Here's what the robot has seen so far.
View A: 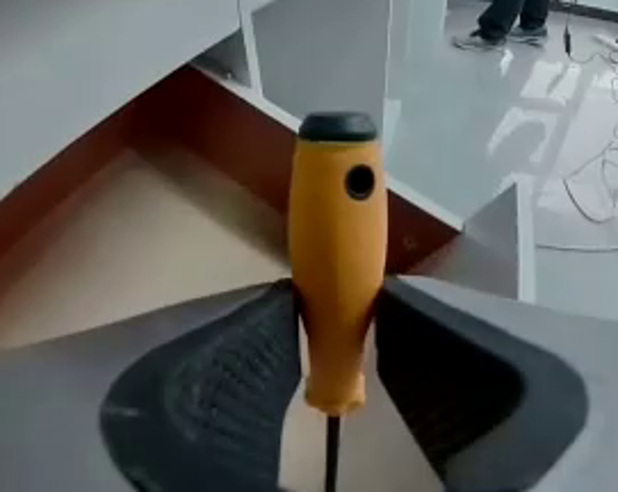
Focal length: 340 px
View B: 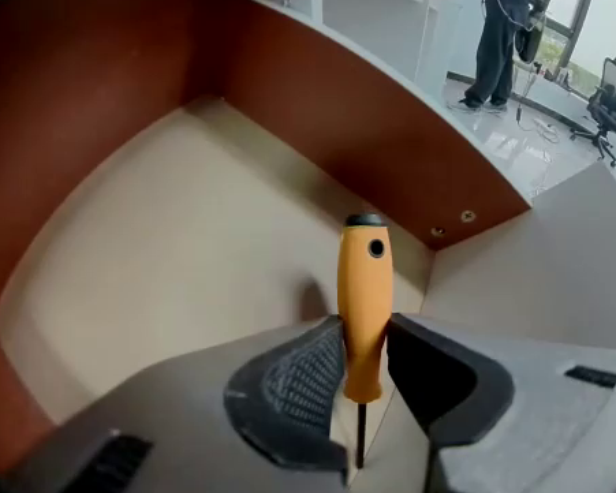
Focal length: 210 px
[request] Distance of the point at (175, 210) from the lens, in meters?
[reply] About 0.141 meters.
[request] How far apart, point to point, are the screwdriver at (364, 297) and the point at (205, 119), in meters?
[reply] About 0.194 meters.
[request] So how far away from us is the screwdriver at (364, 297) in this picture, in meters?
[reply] About 0.103 meters.
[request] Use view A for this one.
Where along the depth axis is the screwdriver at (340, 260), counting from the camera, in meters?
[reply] About 0.101 meters.
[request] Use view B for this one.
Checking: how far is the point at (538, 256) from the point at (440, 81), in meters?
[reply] About 1.545 meters.
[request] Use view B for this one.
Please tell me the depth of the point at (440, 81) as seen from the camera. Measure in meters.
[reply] About 0.903 meters.
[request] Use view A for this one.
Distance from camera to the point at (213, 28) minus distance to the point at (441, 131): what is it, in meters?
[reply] About -0.987 meters.
